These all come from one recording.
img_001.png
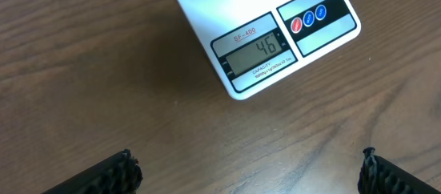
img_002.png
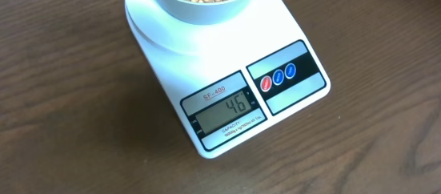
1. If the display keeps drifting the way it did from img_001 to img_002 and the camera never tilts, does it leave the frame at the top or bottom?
Bottom.
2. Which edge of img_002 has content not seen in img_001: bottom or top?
Top.
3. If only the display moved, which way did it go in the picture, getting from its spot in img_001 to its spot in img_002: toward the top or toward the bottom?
Toward the bottom.
